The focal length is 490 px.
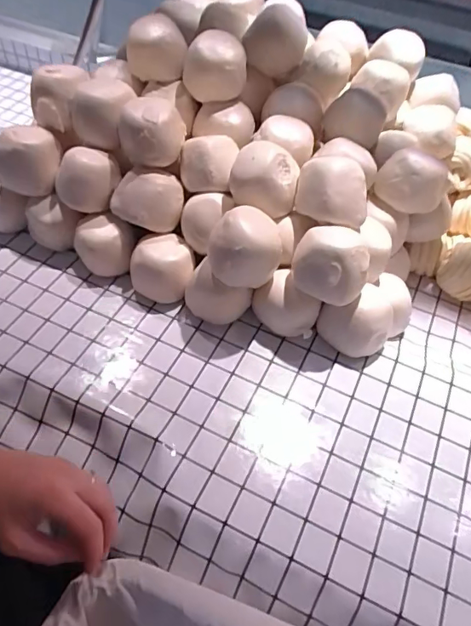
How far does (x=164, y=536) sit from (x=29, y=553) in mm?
166

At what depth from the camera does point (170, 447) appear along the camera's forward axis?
1.784 ft

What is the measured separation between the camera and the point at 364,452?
554 mm

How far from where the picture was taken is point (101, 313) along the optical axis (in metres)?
0.671

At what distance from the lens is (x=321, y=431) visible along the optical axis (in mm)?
570

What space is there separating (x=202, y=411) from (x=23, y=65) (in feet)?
4.217

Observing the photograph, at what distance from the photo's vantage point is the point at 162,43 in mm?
696

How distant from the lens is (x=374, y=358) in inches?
25.10

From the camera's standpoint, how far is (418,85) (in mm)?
779

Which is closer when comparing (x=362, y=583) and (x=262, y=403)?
(x=362, y=583)

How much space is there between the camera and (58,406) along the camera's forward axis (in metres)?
0.587

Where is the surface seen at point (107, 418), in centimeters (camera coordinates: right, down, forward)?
(-14.9, 12.3, 56.9)

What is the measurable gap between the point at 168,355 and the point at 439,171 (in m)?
0.428

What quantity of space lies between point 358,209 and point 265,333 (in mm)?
199

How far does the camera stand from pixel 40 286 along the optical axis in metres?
0.701

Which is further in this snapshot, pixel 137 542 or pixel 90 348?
pixel 90 348

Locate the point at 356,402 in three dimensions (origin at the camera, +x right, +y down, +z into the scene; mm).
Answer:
(147, 109, 597)

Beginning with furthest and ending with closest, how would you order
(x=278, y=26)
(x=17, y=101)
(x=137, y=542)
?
(x=17, y=101)
(x=278, y=26)
(x=137, y=542)

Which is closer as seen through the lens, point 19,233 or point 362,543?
point 362,543

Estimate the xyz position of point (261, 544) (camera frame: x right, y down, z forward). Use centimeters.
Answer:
(2.5, 23.0, 48.5)

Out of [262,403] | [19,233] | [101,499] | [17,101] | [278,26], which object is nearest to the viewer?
[101,499]

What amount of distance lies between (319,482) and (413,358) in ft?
0.769

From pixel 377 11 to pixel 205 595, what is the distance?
9.054 feet
